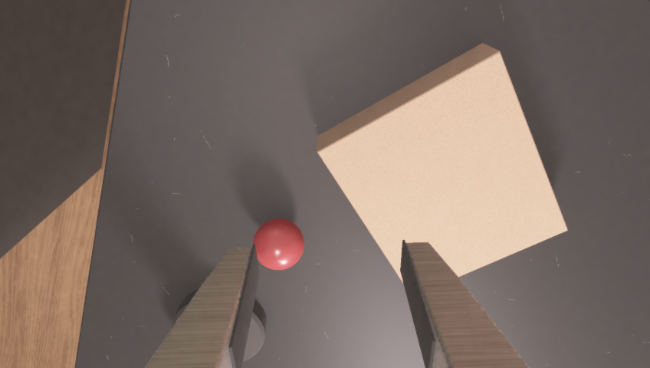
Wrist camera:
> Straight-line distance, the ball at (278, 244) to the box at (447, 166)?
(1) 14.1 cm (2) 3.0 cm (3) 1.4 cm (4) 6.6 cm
1
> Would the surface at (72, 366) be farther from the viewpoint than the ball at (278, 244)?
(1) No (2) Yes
2
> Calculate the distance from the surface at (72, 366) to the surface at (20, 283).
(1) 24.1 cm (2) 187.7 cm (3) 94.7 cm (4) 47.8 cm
4
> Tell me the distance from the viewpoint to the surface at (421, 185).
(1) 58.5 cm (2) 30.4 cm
2
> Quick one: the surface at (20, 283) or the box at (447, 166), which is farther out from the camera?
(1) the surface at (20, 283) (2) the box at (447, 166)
1
